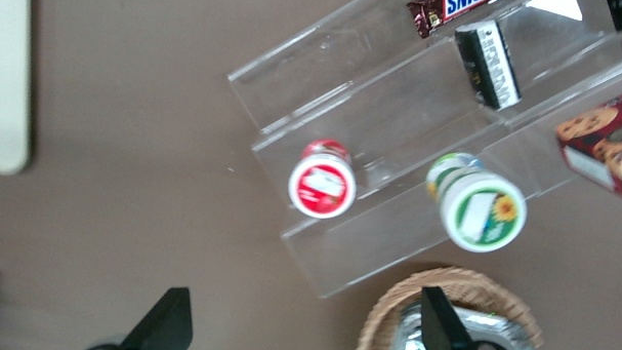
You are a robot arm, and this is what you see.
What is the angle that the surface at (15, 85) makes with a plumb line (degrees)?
Roughly 89°
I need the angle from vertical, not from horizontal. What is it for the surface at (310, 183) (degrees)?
Roughly 88°
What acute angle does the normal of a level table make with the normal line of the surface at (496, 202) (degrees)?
Roughly 3°
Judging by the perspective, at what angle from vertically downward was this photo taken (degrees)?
Roughly 18°
